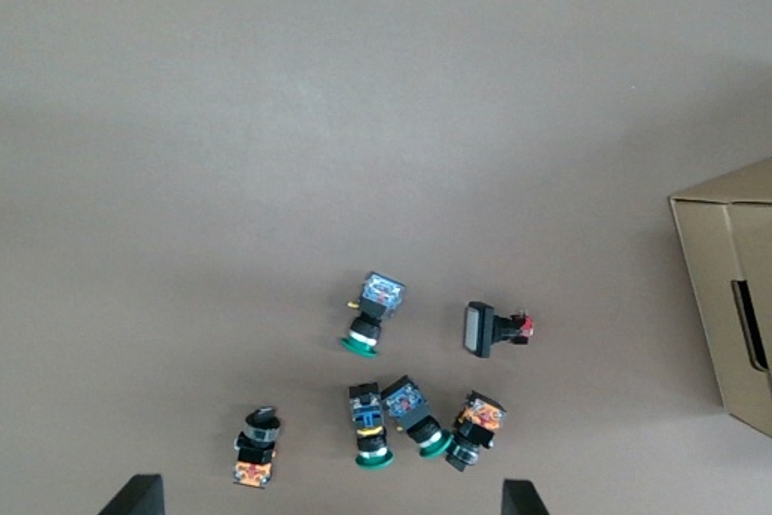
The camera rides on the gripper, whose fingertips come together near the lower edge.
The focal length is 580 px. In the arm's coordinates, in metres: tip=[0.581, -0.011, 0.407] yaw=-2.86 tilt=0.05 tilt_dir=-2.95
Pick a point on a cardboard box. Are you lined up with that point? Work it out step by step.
Cardboard box: pixel (763, 248)
Spot straight below the gripper: (340, 292)
Error right in the picture ≈ 0.340 m
Error up in the picture ≈ 0.045 m
Picture right, in the arm's axes = (cos(yaw), sin(yaw)) = (cos(-2.86), sin(-2.86)) = (-0.961, -0.278)
Picture up, in the arm's axes = (-sin(yaw), cos(yaw)) = (0.278, -0.961)
Move = error right × picture right + error up × picture up = 0.340 × (-0.961, -0.278) + 0.045 × (0.278, -0.961) = (-0.314, -0.138) m
Goal = tip + move = (0.581, -0.011) + (-0.314, -0.138) = (0.267, -0.149) m
Distance to move = √((-0.314)² + (-0.138)²) = 0.343 m
Lined up (within 0.02 m)? 0.343 ≥ 0.02, so no
